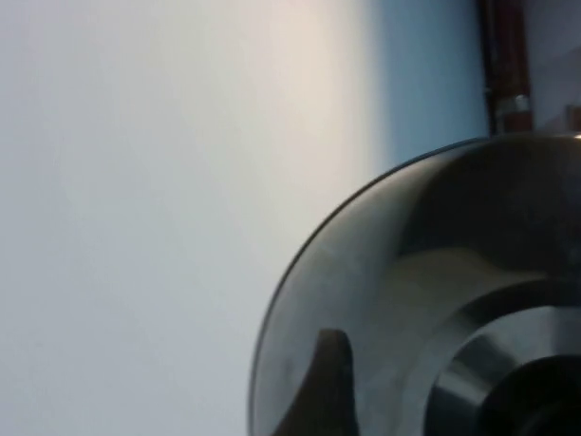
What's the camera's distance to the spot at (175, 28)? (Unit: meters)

0.741 meters

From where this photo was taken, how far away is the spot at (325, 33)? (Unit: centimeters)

112.5 centimeters

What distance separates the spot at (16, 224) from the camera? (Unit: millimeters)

519 millimeters

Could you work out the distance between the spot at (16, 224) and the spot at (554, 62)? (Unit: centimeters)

247.3 centimeters

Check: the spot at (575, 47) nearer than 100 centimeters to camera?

no

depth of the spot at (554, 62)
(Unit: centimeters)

247.1 centimeters

